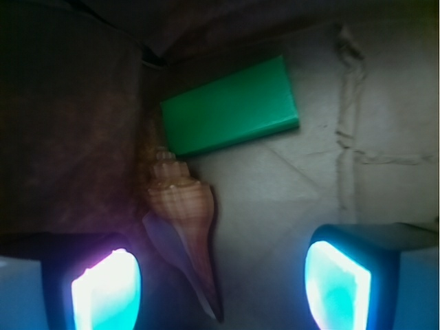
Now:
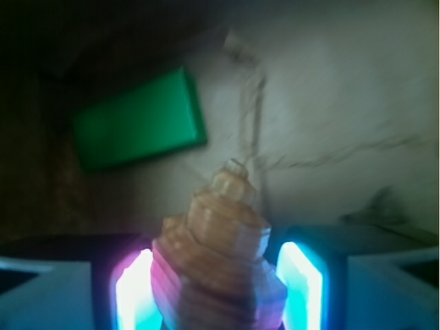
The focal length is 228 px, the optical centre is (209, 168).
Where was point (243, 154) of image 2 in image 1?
[340, 145]
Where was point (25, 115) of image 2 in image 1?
[127, 85]
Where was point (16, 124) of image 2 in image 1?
[119, 91]
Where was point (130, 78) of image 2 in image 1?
[224, 63]
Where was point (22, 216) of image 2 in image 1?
[108, 184]
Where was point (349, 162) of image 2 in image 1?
out of view
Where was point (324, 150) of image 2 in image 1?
[422, 149]
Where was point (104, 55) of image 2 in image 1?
[201, 38]
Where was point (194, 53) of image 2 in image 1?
[295, 44]
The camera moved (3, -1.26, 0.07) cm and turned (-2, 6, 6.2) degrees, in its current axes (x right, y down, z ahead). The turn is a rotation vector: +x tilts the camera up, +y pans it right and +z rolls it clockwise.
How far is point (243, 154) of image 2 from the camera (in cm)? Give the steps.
Match in image 1: (340, 145)
Lens distortion: small
Corrected for the turn = (340, 145) rotated by (2, -6, -6.2) degrees = (307, 126)
Parallax in x = 307 - 243 = 64 px
Pixels from centre = 307 - 209 = 98 px
Depth = (focal length · move right - pixels from centre · move ahead) / parallax = (228 · 3 - 98 · 0.07) / 64 = (684 - 6.86) / 64 = 677.14 / 64 = 10.6 cm
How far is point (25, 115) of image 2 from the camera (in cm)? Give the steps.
Match in image 1: (127, 85)
Lens distortion: too large to triangulate
Depth ≈ 9.3 cm
